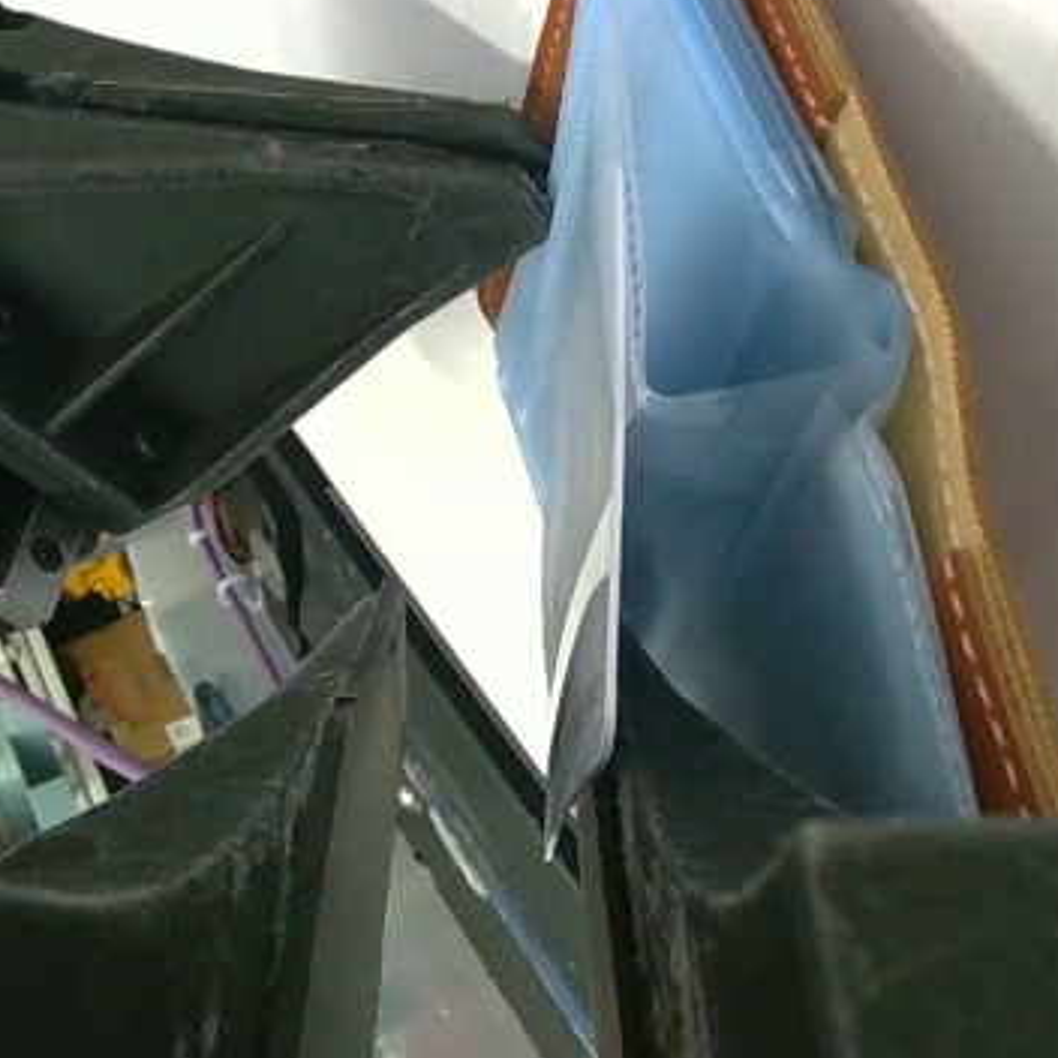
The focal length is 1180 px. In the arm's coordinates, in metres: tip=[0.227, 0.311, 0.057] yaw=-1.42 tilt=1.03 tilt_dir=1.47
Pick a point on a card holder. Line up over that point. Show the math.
Card holder: at (770, 524)
Spot straight below the gripper: (753, 500)
Error right in the image ≈ 0.036 m
Error up in the image ≈ 0.036 m (measured parallel to the ground, though from here the point appears below the landing spot)
Image right, in the arm's axes = (cos(yaw), sin(yaw)) = (cos(-1.42), sin(-1.42)) = (0.150, -0.989)
Image up, in the arm's axes = (-sin(yaw), cos(yaw)) = (0.989, 0.150)
Move = error right × image right + error up × image up = 0.036 × (0.150, -0.989) + 0.036 × (0.989, 0.150) = (0.041, -0.030) m
New position = tip + move = (0.227, 0.311) + (0.041, -0.030) = (0.268, 0.281) m
Length of the move = √(0.041² + (-0.030)²) = 0.051 m
Already lined up (within 0.02 m)? 0.051 ≥ 0.02, so no
